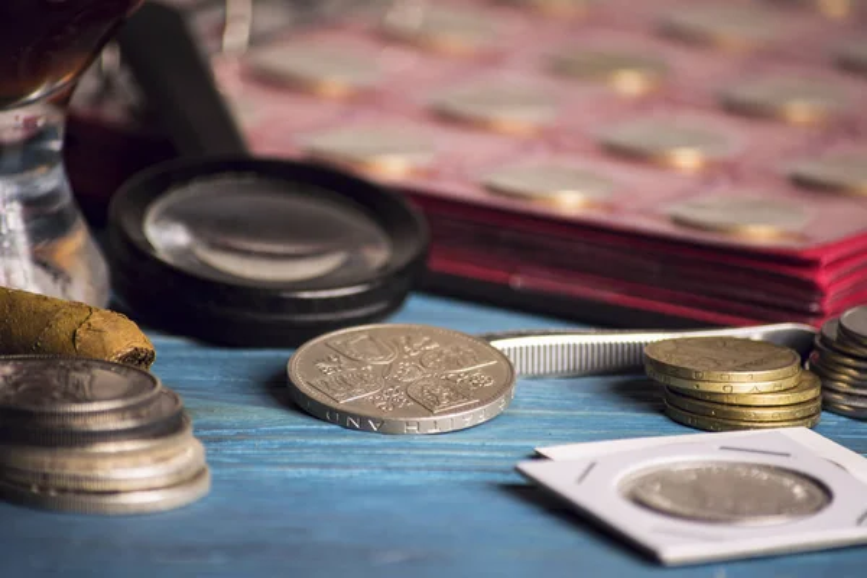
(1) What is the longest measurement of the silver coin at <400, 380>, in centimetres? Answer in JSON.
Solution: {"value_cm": 4}
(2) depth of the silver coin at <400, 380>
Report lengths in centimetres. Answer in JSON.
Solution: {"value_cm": 41}
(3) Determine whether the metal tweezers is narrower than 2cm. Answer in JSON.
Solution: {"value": true}
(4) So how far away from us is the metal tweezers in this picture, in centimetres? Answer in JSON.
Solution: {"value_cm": 43}
